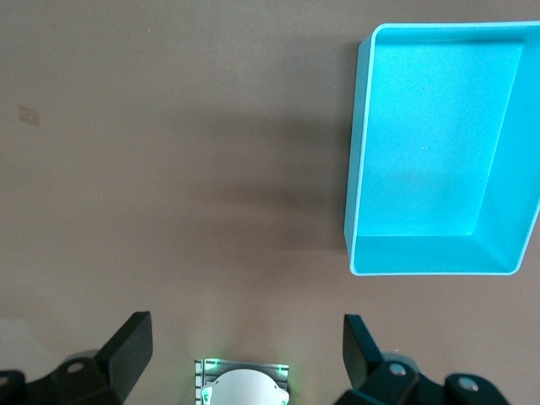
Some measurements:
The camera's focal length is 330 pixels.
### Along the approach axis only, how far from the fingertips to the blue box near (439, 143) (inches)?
13.4 inches

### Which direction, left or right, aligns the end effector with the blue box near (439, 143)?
right

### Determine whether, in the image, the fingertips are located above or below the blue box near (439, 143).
below

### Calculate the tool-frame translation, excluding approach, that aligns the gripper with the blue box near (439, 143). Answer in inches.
right 10.5 inches / up 4.4 inches

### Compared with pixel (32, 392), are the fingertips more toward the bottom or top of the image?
top

